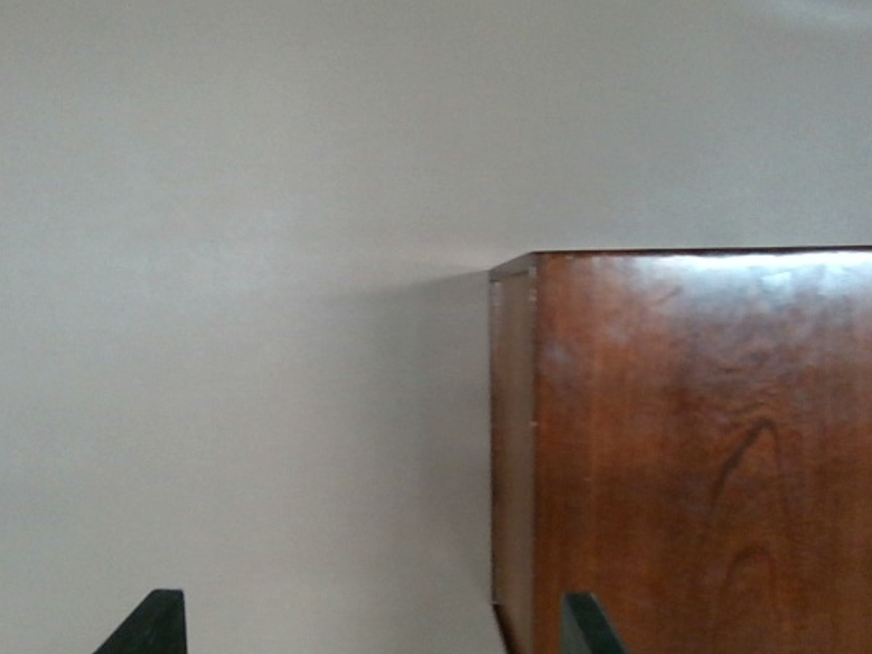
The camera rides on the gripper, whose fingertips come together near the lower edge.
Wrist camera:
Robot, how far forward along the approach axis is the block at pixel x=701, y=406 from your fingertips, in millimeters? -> ~265 millimeters
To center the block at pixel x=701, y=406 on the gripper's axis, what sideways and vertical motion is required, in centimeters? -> Right: 20.3 centimeters and up: 2.5 centimeters
